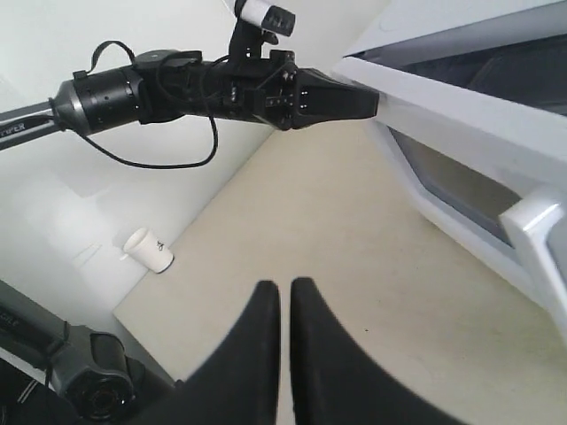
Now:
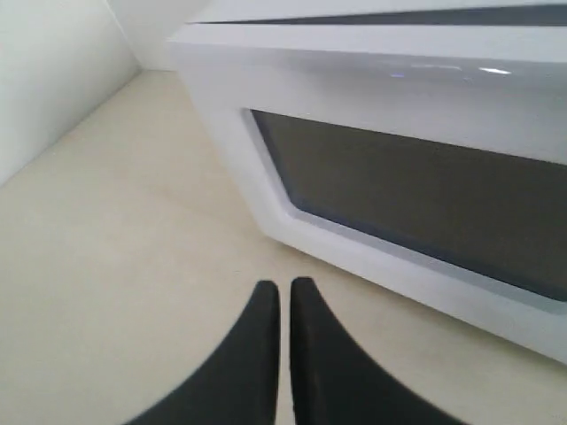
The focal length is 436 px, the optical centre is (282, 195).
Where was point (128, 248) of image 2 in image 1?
[306, 230]
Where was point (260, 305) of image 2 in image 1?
on the gripper
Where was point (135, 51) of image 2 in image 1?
hidden
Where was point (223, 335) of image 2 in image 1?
[388, 277]
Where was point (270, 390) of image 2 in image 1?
on the gripper
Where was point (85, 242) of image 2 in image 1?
[273, 230]
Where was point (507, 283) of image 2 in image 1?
out of view
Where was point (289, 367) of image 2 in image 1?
on the gripper
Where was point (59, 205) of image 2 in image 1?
[249, 209]
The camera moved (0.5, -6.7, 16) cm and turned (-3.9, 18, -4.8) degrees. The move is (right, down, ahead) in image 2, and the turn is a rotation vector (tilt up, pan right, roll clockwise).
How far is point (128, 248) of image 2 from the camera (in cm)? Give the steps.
Same point in image 1: (306, 230)
Lens distortion: small
Without the rotation = (306, 230) rotated by (3.9, -18, 4.8) degrees = (165, 197)
Shift in y = 197 - 248 = -51 px
Pixels from centre = 197 - 195 = 2 px
Depth = (focal length × move down - pixels from centre × move ahead) / shift = (436 × (-6.7) - 2 × 16) / (-51) = (-2921.2 - 32) / (-51) = -2953.2 / (-51) = 57.9 cm
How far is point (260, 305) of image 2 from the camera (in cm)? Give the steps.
Same point in image 1: it moves with the camera, so can't triangulate
Depth by eye ≈ 10.0 cm
